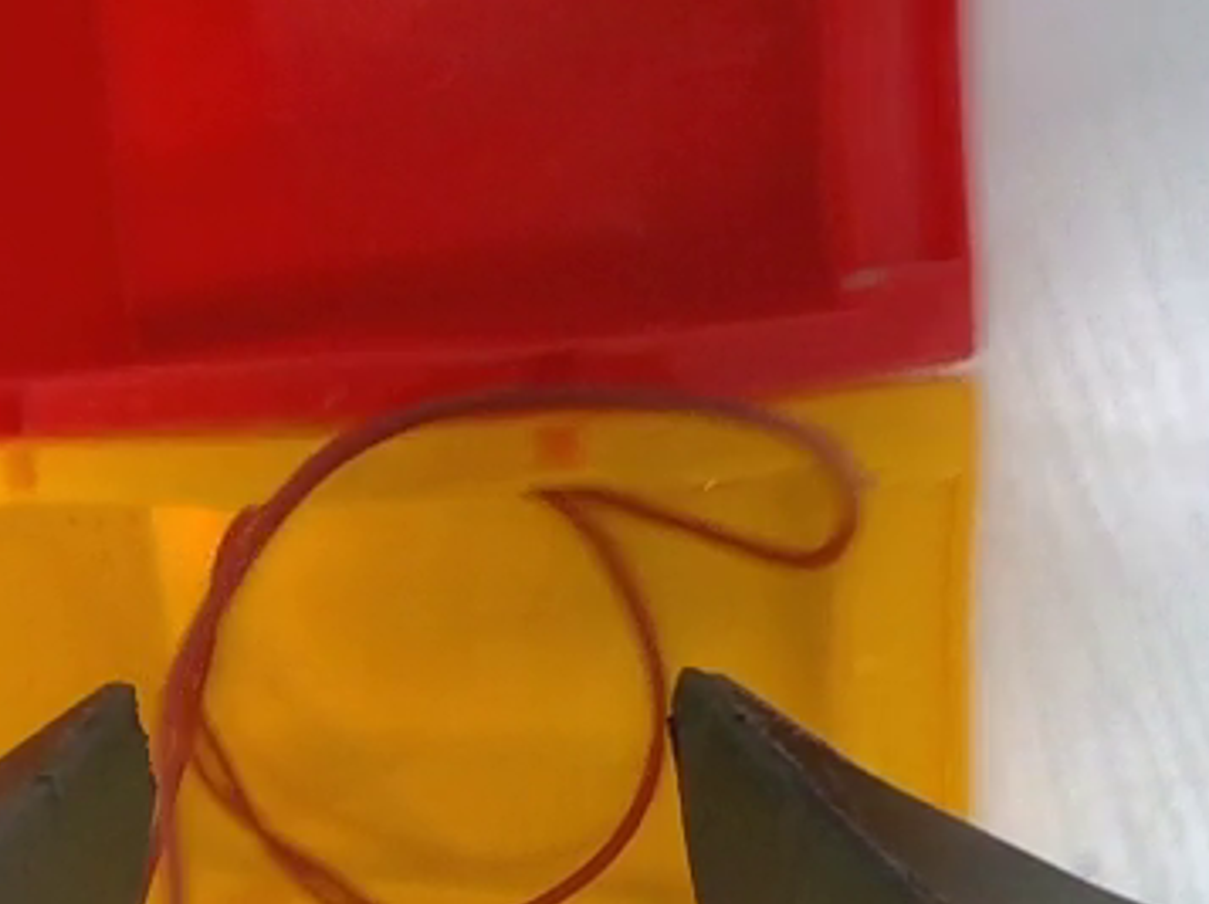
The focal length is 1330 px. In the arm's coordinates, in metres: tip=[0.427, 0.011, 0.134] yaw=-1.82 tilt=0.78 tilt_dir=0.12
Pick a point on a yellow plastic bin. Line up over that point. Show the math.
Yellow plastic bin: pixel (431, 685)
Going straight down, the gripper lands at: (624, 544)
Gap right in the picture ≈ -0.040 m
Gap up in the picture ≈ -0.032 m
Picture right, in the arm's axes = (cos(yaw), sin(yaw)) = (cos(-1.82), sin(-1.82)) = (-0.247, -0.969)
Picture up, in the arm's axes = (-sin(yaw), cos(yaw)) = (0.969, -0.247)
Move = gap right × picture right + gap up × picture up = -0.040 × (-0.247, -0.969) + (-0.032) × (0.969, -0.247) = (-0.021, 0.047) m
Target = tip + move = (0.427, 0.011) + (-0.021, 0.047) = (0.406, 0.058) m
Distance to move = √((-0.021)² + 0.047²) = 0.051 m
Lined up already (within 0.02 m)? 0.051 ≥ 0.02, so no
